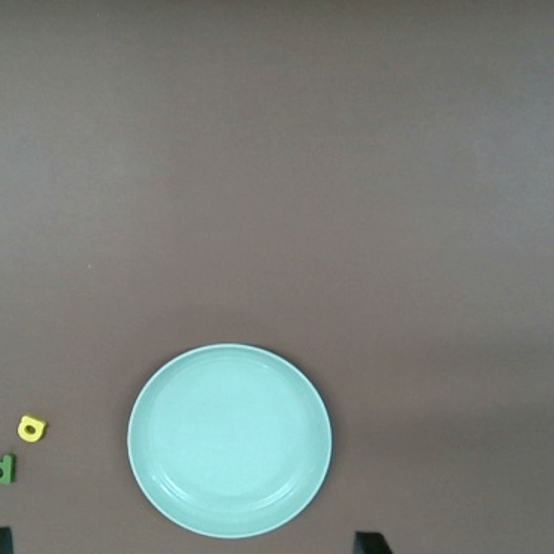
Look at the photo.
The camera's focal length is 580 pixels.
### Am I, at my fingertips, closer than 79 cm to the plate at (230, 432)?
Yes.

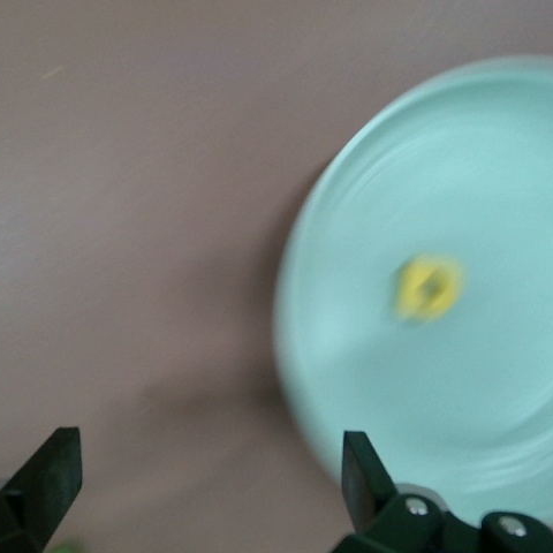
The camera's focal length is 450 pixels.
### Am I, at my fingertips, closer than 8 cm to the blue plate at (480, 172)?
No.

